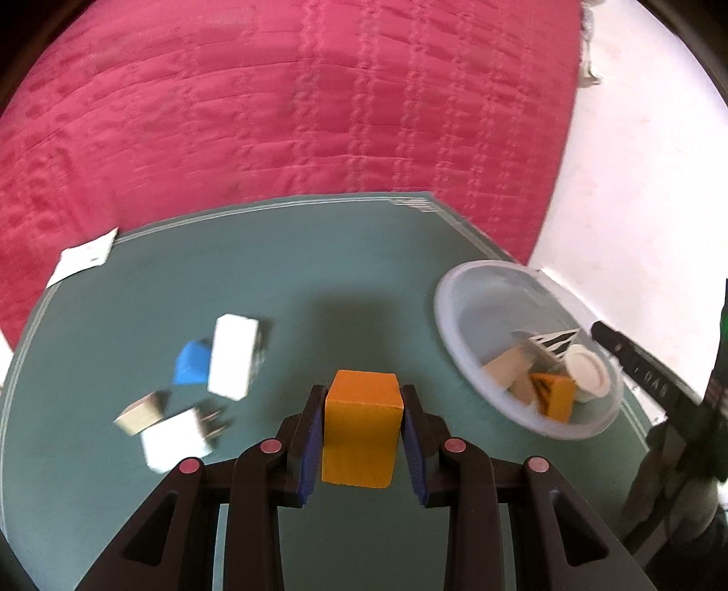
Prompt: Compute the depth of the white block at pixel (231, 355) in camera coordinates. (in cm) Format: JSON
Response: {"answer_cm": 18.6}

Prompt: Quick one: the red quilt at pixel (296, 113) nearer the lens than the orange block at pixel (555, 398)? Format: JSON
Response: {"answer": false}

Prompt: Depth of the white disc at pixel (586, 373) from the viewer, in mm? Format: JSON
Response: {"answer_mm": 208}

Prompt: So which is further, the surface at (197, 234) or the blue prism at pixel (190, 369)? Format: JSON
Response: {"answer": "surface at (197, 234)"}

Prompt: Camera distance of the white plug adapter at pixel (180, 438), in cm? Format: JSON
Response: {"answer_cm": 13.6}

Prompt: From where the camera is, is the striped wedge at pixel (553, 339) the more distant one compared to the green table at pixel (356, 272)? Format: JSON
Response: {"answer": false}

